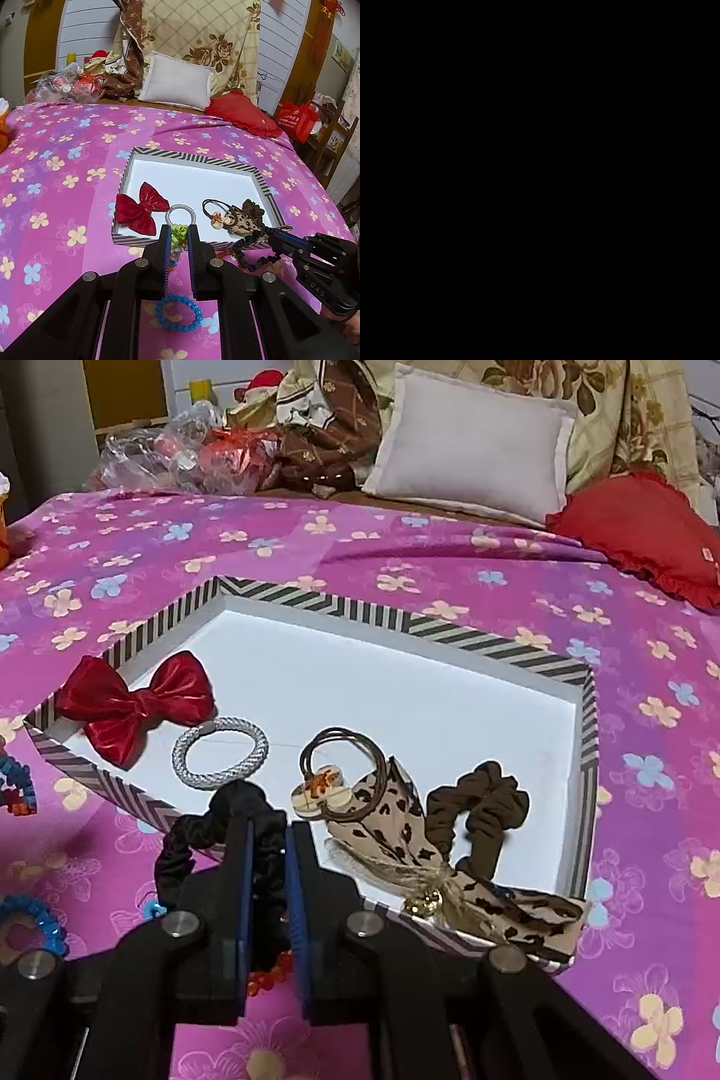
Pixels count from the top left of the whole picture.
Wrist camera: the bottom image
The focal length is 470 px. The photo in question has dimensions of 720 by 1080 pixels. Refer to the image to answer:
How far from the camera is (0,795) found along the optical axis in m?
0.152

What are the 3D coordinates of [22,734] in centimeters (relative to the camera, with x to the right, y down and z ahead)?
(-24.6, 1.2, 27.4)

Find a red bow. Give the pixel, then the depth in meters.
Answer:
(131, 703), 0.275 meters

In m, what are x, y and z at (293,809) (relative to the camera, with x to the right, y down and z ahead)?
(-0.034, 0.048, 0.242)

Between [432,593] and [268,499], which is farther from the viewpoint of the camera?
[268,499]

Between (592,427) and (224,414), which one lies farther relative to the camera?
(224,414)

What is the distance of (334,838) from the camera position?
0.217 m

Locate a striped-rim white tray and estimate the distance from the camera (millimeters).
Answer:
(589,727), 268 millimeters

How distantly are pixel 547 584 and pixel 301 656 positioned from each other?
325 millimetres

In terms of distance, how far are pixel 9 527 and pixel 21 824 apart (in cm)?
69.8

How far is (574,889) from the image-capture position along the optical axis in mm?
189

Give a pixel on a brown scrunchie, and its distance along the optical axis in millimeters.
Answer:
[486, 809], 218 millimeters

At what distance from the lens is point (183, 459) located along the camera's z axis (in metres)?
0.868

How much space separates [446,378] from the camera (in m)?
0.816

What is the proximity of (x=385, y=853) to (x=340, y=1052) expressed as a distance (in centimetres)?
9.4

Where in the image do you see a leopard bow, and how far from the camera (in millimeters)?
[396,824], 218 millimeters

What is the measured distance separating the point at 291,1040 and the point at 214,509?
74.6cm

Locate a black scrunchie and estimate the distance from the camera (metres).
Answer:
[207, 840], 0.132 metres

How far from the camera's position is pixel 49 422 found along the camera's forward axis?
1154 mm

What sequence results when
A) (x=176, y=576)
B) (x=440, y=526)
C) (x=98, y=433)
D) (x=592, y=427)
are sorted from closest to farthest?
(x=176, y=576)
(x=440, y=526)
(x=592, y=427)
(x=98, y=433)

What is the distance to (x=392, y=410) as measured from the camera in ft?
2.831

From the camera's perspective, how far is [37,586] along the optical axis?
0.471 meters

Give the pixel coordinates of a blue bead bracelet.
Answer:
(18, 934)
